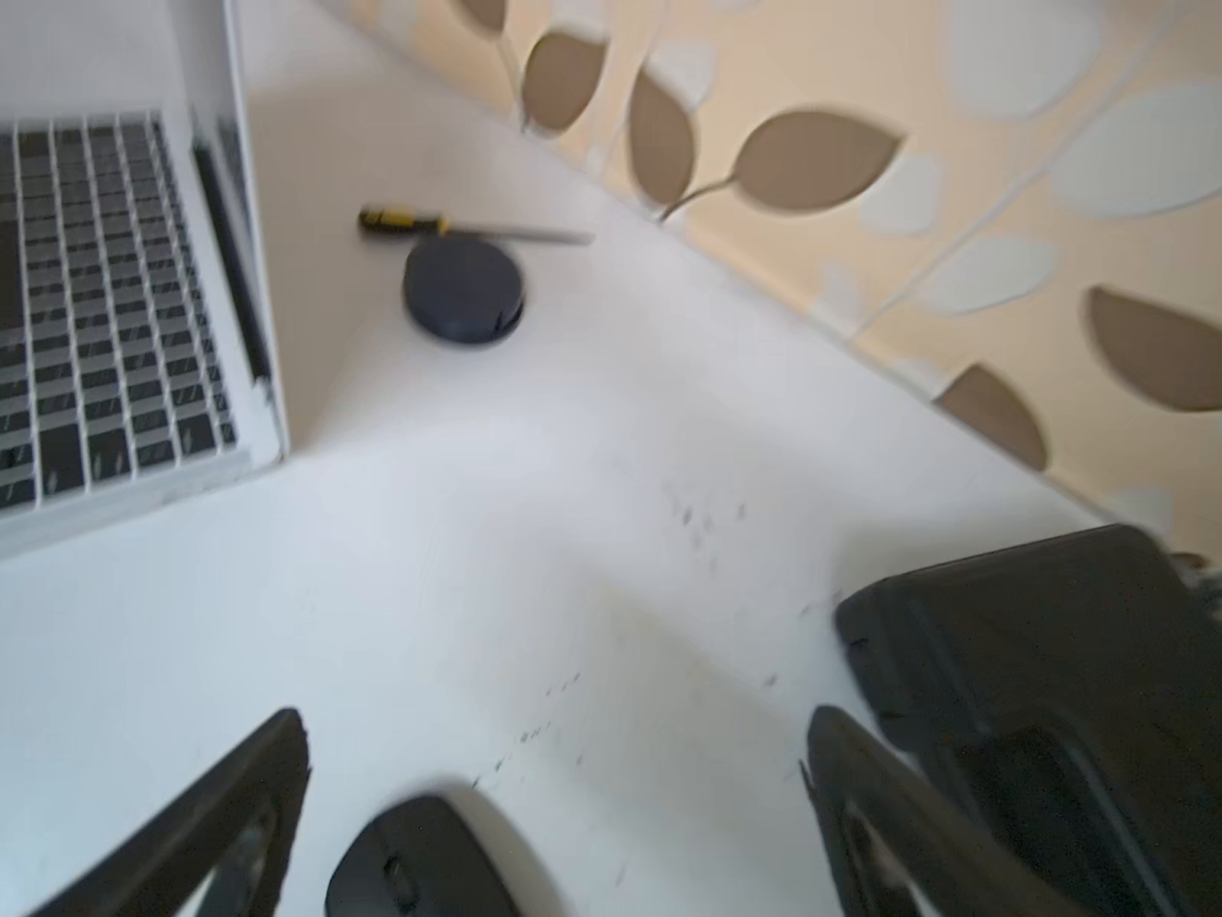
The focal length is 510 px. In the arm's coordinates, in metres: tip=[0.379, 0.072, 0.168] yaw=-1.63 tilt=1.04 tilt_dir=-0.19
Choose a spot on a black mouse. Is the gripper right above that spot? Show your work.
Black mouse: at (433, 857)
Where the gripper would land: (466, 781)
Error right in the image ~ -0.012 m
Error up in the image ~ -0.025 m
Image right, in the arm's axes = (cos(yaw), sin(yaw)) = (cos(-1.63), sin(-1.63)) = (-0.059, -0.998)
Image up, in the arm's axes = (-sin(yaw), cos(yaw)) = (0.998, -0.059)
Move = error right * image right + error up * image up = -0.012 * (-0.059, -0.998) + (-0.025) * (0.998, -0.059) = (-0.024, 0.013) m
New position = tip + move = (0.379, 0.072) + (-0.024, 0.013) = (0.355, 0.085) m
Distance to move = sqrt((-0.024)**2 + 0.013**2) = 0.027 m
Lined up (within 0.02 m)? 0.027 >= 0.02, so no
